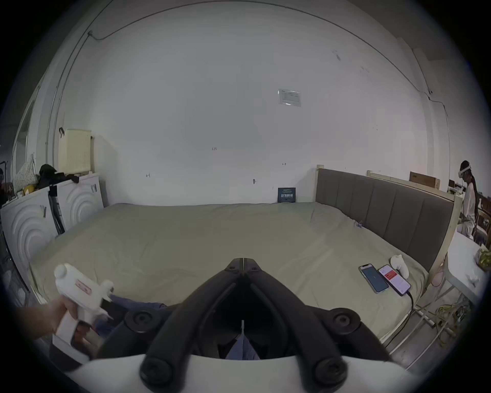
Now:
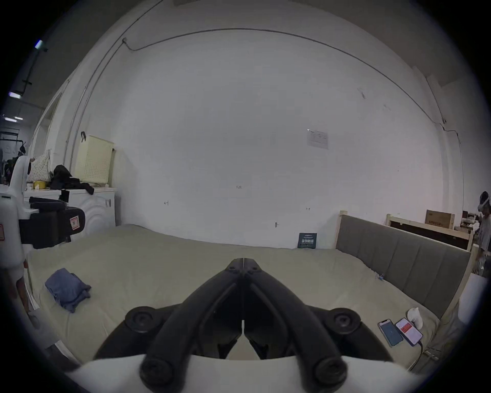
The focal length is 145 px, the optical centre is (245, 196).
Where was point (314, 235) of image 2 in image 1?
[293, 189]
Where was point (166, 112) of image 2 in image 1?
[138, 90]
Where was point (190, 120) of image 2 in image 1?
[161, 93]
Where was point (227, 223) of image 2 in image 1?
[207, 185]
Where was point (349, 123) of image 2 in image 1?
[322, 82]
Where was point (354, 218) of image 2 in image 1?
[330, 170]
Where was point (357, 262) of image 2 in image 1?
[335, 211]
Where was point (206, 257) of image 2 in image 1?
[188, 217]
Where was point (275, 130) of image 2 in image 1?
[245, 92]
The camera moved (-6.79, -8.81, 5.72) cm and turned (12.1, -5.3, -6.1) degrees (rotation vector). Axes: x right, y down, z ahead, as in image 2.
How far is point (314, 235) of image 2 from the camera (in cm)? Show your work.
In image 1: (293, 189)
Lens distortion: too large to triangulate
Estimated depth ~ 117.3 cm
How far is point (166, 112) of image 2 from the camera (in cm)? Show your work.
In image 1: (138, 90)
Lens distortion: too large to triangulate
Estimated depth ~ 114.0 cm
